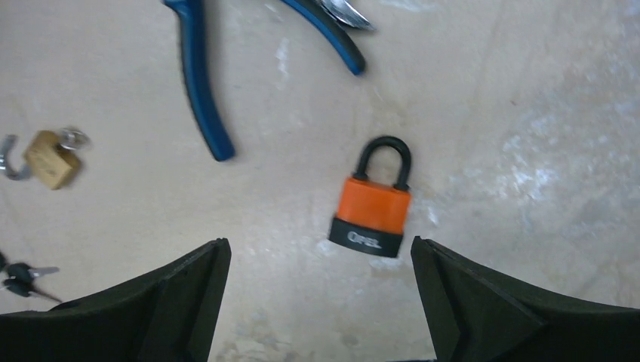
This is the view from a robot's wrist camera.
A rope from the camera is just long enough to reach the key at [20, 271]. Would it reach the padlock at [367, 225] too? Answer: yes
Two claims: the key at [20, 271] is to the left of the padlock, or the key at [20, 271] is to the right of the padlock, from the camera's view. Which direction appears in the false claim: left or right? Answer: right
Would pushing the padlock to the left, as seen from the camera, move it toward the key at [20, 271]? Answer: yes
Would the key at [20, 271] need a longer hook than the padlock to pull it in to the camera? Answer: yes
